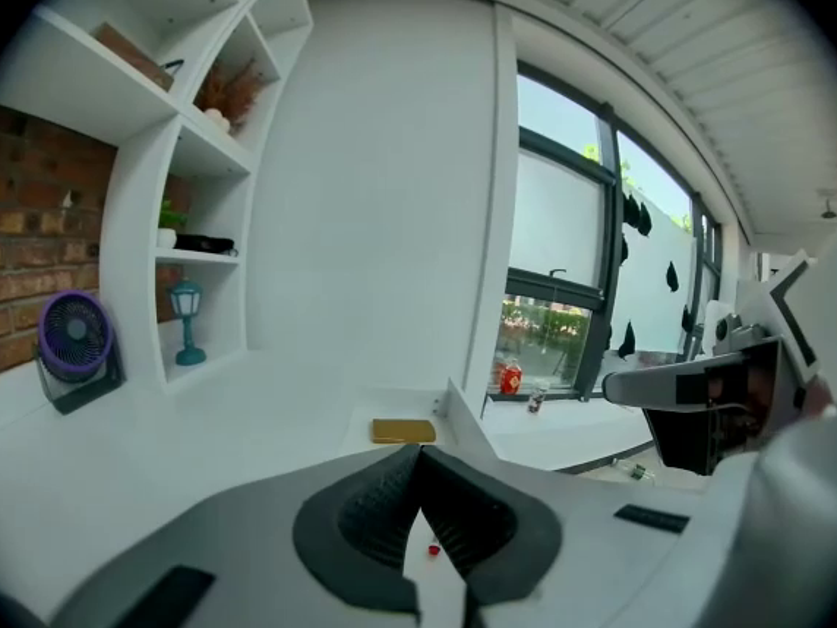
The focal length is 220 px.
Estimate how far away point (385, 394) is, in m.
0.574
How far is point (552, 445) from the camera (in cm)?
96.0
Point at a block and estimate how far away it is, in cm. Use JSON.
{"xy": [406, 431], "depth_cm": 49.5}
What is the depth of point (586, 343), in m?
1.261
